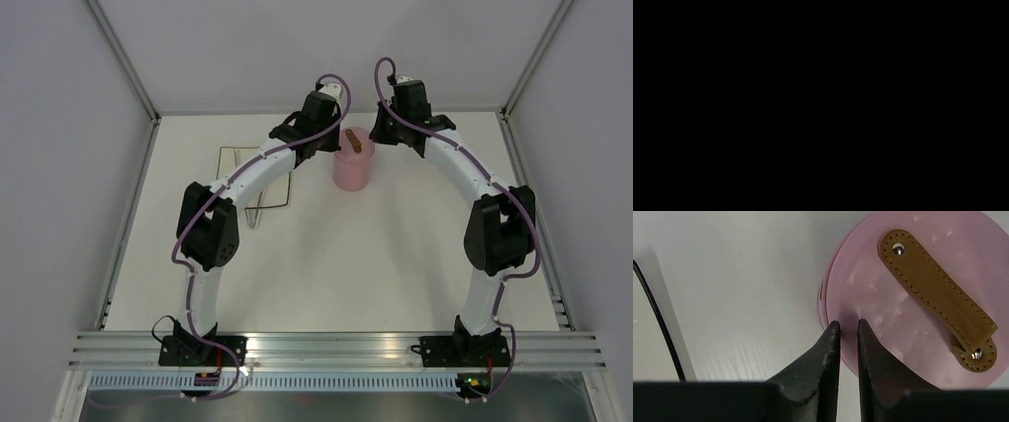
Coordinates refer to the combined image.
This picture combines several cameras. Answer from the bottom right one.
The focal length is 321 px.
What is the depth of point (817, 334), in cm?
30.3
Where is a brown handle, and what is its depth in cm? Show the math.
Position in the image: (936, 298)
Endpoints: (892, 230), (993, 364)
Size in pixels = √((993 - 892)² + (364 - 230)²) = 168 px
True size ≈ 7.7 cm
Depth = focal length · true size / size in pixels = 321 · 7.7 / 168 = 14.7 cm
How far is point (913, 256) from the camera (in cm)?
14.7
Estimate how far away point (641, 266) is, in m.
0.284
